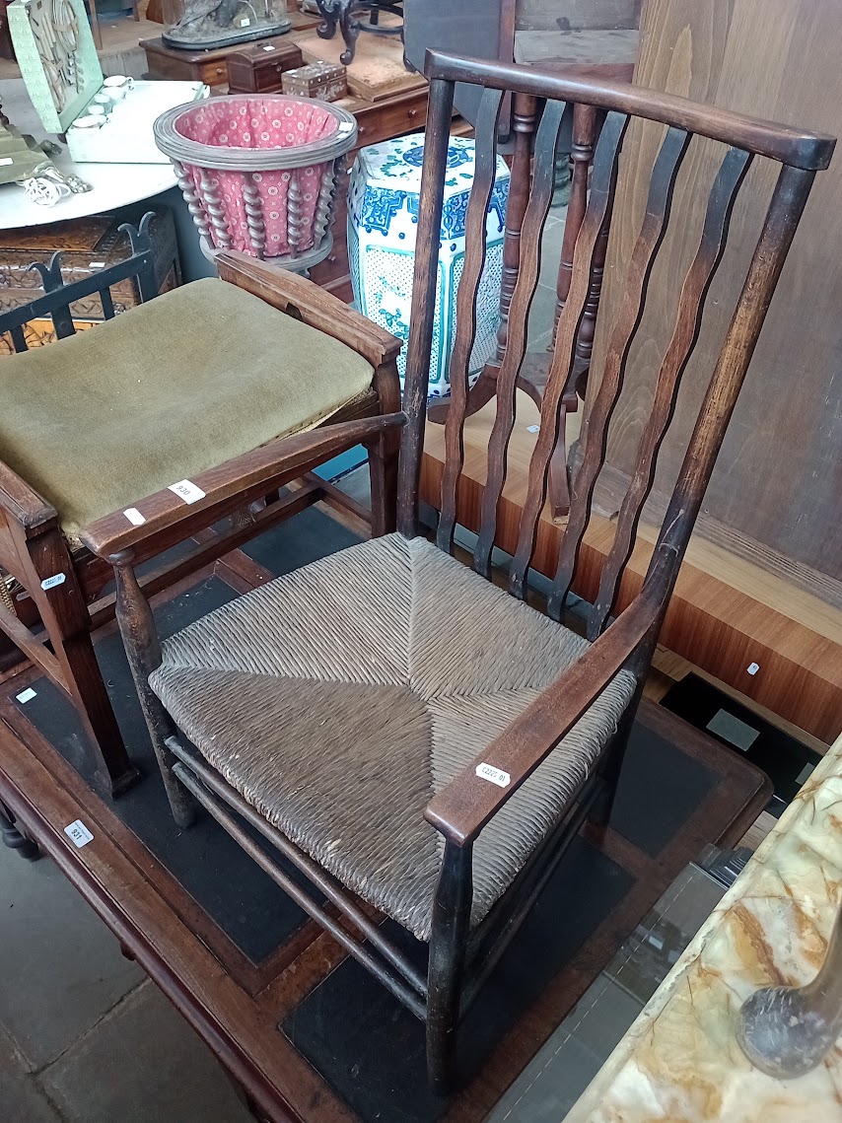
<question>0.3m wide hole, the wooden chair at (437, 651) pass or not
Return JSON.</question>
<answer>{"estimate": false}</answer>
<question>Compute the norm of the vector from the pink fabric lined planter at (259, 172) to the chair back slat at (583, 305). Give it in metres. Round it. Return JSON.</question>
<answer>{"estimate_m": 0.8}</answer>
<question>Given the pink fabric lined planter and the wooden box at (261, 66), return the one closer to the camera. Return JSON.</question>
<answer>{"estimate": "pink fabric lined planter"}</answer>
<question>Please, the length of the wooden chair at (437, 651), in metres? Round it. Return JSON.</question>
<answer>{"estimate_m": 0.9}</answer>
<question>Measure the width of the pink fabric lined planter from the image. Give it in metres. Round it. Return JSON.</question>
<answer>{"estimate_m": 0.3}</answer>
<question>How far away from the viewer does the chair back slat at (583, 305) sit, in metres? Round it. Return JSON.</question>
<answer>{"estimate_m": 1.3}</answer>
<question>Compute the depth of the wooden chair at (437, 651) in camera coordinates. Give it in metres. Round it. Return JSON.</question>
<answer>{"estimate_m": 1.4}</answer>
